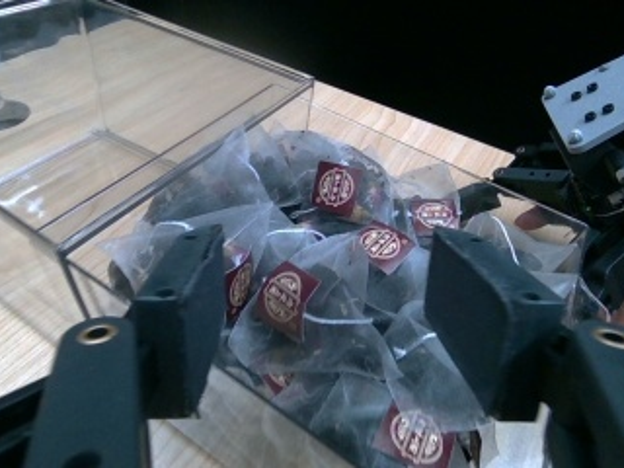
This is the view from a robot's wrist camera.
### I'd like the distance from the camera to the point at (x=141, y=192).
5.8 in

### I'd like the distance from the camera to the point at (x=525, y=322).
2.9 in

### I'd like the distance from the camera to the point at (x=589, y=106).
8.3 in

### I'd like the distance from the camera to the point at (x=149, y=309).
2.7 in

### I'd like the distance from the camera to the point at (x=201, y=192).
6.5 in

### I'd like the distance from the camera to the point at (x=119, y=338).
2.5 in

